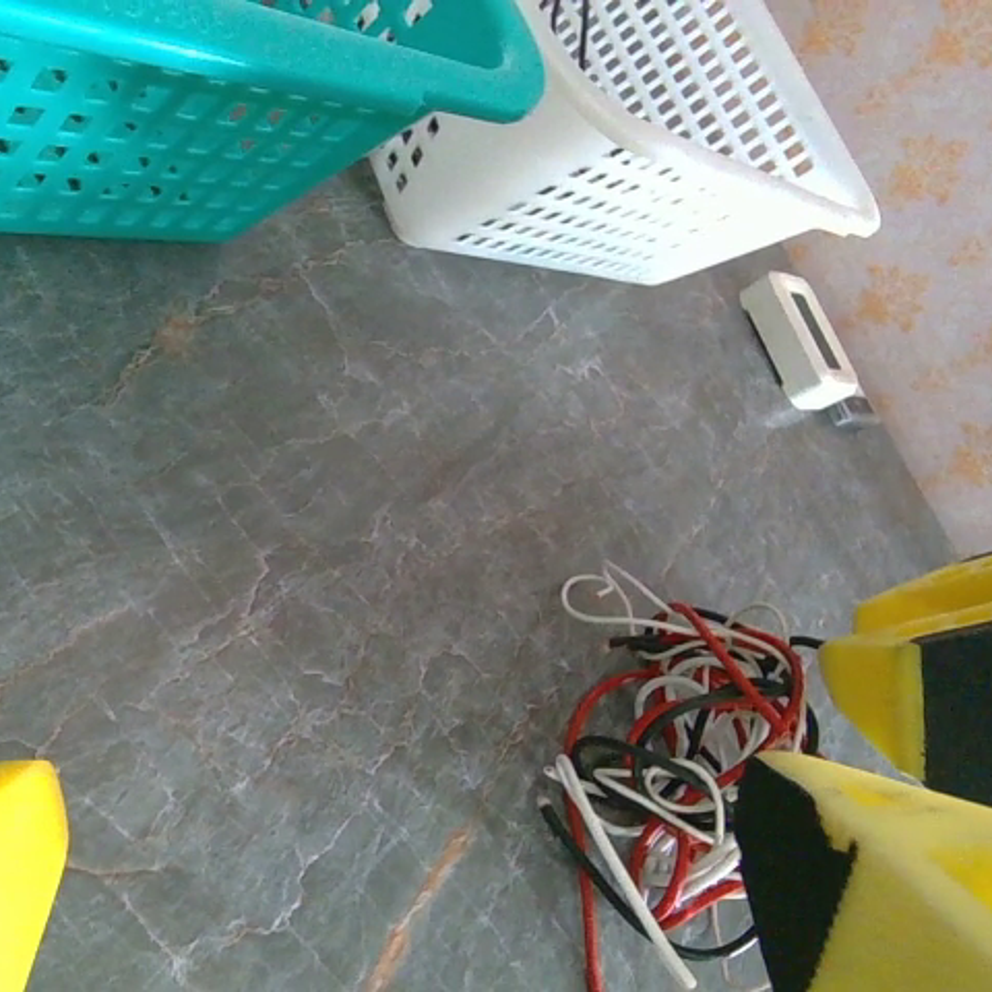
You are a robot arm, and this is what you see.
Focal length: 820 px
1. What is the full left/right, up/down, forward/back move of the jaws toward the white basket at column 687, row 153?
Right 9.0 cm, up 5.9 cm and forward 20.6 cm.
2. Give the horizontal offset in the image from the fingertips to the teal basket at column 98, row 118.
Left 6.3 cm.
3. How far ahead, along the approach direction, is the teal basket at column 98, row 118 from the gripper fingers?
Roughly 11.6 cm.
4. Vertical offset of the teal basket at column 98, row 118 w.r.t. gripper axis, tool frame.
Up 7.0 cm.
